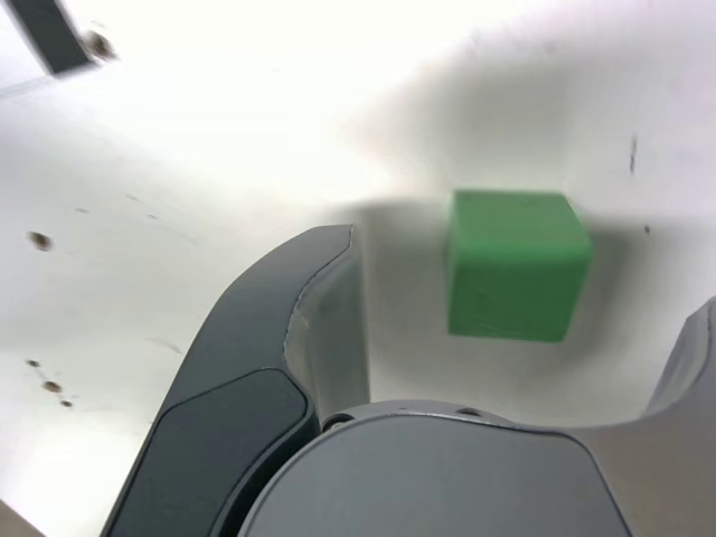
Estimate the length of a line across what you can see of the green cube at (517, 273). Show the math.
Real size ≈ 5.4 cm
Edges: (514, 338), (523, 191)
Apparent size = √((523 − 514)² + (338 − 191)²) = 147 px
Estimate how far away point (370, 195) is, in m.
0.173
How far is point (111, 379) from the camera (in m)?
0.263
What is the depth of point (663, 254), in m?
0.170
